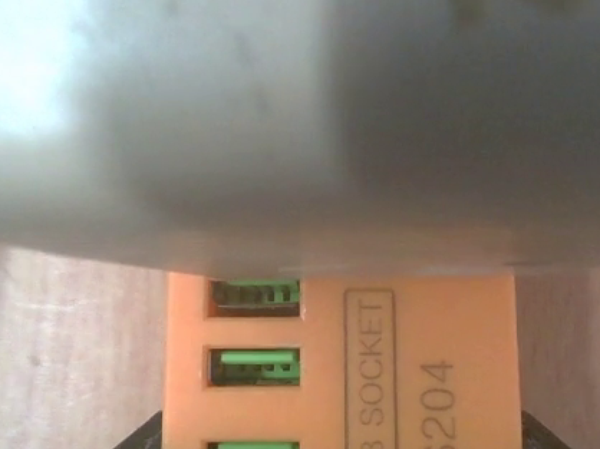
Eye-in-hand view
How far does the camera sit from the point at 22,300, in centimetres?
around 12.7 centimetres
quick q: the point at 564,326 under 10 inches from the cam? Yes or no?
yes
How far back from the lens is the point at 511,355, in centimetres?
around 8.1 centimetres
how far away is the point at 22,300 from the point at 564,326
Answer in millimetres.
around 119 millimetres
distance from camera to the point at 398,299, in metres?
around 0.083 metres
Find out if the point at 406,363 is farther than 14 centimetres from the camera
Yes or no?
no
